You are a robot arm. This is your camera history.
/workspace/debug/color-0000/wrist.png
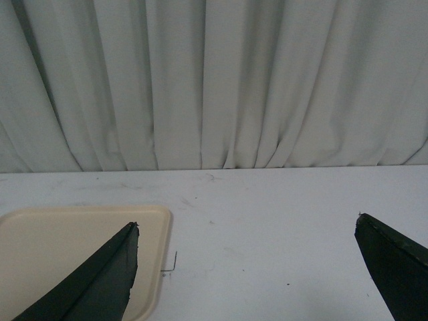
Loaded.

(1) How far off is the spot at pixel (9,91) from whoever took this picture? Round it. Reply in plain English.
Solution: The estimated depth of the spot at pixel (9,91) from the camera is 19 inches.
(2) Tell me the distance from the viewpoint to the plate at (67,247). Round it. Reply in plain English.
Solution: The camera's distance to the plate at (67,247) comes out to 17 inches.
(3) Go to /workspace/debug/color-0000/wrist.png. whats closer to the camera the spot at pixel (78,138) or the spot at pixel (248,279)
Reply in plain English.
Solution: In the depth comparison of the spot at pixel (78,138) and the spot at pixel (248,279), the closer one is the spot at pixel (248,279).
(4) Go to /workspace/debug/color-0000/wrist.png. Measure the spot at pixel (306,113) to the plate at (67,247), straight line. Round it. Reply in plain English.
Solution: A straight line from the spot at pixel (306,113) to the plate at (67,247) would be 19 inches long.
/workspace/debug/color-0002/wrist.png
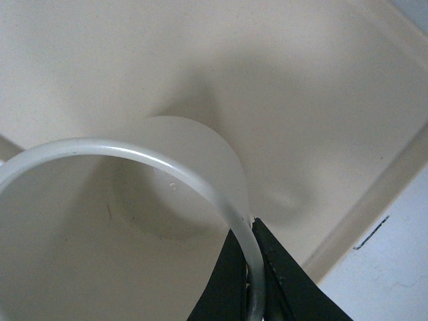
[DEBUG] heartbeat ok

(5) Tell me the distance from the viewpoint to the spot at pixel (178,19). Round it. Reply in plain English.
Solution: The spot at pixel (178,19) has a depth from the camera of 6 inches.
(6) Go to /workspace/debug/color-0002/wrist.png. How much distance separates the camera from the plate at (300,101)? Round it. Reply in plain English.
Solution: The estimated depth of the plate at (300,101) from the camera is 7 inches.
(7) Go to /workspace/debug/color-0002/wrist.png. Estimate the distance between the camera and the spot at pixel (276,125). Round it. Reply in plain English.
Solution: The estimated depth of the spot at pixel (276,125) from the camera is 7 inches.
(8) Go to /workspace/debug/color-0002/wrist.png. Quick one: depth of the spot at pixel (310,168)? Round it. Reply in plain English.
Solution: From the lens, the spot at pixel (310,168) is about 7 inches away.
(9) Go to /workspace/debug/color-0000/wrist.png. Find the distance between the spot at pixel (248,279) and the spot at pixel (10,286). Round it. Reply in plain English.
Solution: The estimated distance from the spot at pixel (10,286) to the spot at pixel (248,279) is 13 inches.
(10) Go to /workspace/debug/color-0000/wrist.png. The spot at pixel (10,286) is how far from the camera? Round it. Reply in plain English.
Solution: The camera sees the spot at pixel (10,286) at a depth of 15 inches.
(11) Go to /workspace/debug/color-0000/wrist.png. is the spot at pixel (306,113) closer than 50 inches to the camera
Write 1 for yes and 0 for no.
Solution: 1
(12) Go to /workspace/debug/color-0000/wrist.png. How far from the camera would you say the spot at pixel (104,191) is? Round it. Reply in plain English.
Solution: The range from the camera to the spot at pixel (104,191) is 22 inches.
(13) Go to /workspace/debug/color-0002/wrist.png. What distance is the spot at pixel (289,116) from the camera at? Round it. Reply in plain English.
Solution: The photo places the spot at pixel (289,116) at a depth of 7 inches.
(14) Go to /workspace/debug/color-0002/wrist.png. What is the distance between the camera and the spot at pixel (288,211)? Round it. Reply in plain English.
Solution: The depth at the spot at pixel (288,211) is 7 inches.
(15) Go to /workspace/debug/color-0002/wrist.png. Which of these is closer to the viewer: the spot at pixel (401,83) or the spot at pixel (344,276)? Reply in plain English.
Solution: For the spot at pixel (401,83) versus the spot at pixel (344,276), closer to the camera is the spot at pixel (401,83).
